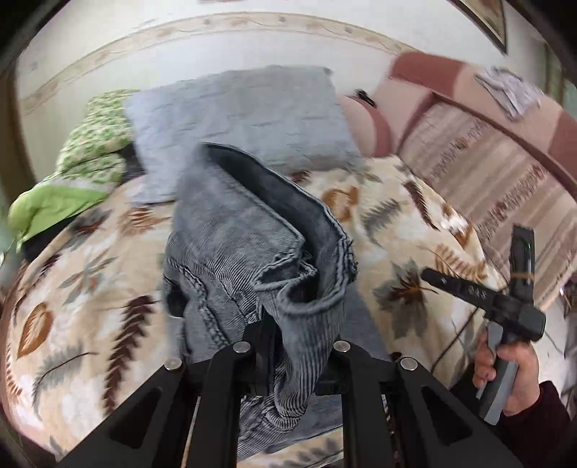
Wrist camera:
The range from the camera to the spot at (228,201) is 0.13 m.
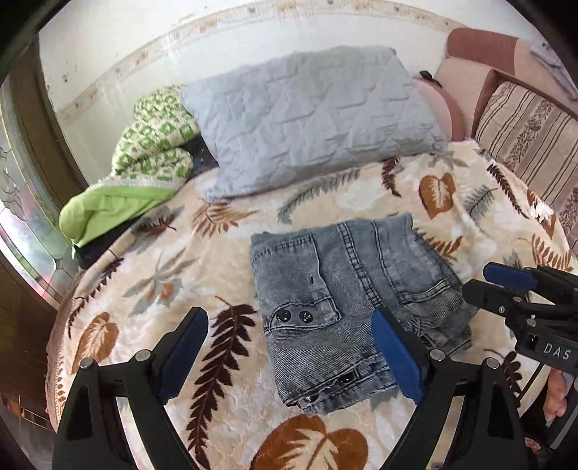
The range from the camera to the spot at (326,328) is 0.21 m.
